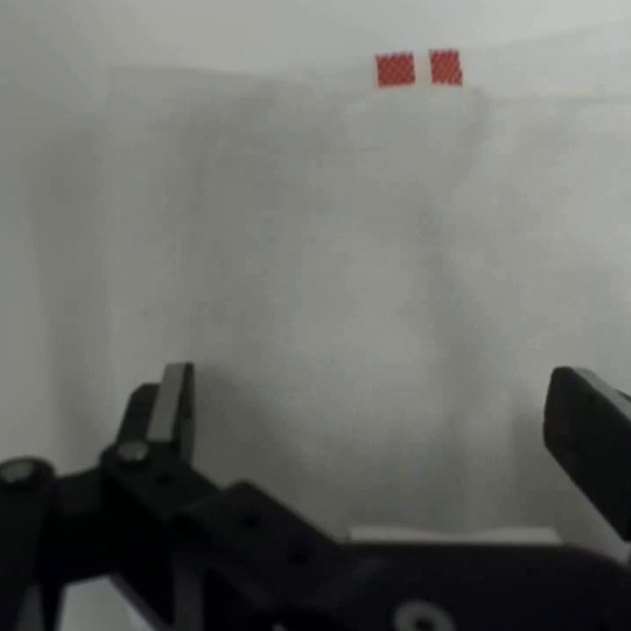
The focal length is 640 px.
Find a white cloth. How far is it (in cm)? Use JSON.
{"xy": [388, 248], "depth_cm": 17.7}
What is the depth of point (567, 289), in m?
0.180
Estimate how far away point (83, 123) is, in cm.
17.9
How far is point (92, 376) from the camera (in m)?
0.183
